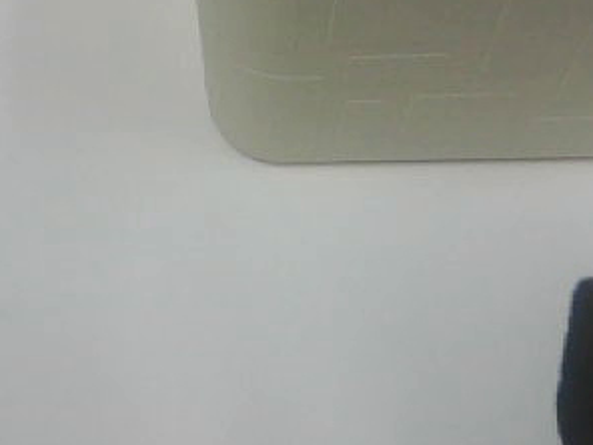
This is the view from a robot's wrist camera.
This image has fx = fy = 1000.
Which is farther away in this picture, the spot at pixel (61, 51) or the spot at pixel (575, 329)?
spot at pixel (61, 51)

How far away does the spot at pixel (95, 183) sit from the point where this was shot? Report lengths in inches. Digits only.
16.5

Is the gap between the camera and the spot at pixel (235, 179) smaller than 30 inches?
Yes

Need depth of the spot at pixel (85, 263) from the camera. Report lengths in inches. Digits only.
15.7

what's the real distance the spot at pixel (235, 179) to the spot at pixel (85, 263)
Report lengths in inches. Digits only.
2.9

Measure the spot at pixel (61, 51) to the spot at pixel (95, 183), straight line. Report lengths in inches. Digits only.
3.1

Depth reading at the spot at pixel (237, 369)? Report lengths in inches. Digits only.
15.0

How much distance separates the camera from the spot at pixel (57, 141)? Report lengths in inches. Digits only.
16.9

